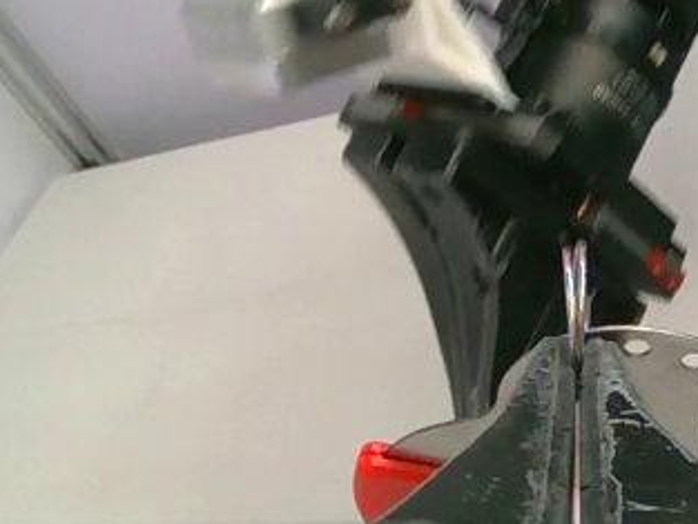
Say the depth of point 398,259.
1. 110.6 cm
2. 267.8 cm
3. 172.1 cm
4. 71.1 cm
4. 71.1 cm
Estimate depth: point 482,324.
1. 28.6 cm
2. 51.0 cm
1. 28.6 cm
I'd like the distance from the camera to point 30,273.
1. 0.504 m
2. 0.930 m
2. 0.930 m
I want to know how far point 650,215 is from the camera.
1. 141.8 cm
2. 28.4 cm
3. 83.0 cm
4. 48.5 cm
2. 28.4 cm
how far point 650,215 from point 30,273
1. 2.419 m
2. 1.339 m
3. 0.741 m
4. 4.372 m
3. 0.741 m
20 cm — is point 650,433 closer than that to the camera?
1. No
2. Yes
2. Yes
